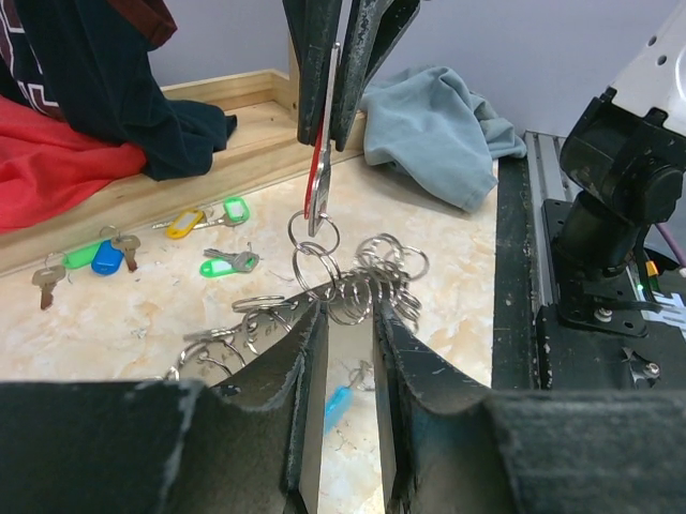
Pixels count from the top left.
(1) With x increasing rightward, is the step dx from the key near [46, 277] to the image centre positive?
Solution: Yes
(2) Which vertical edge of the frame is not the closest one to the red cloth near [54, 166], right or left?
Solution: Right
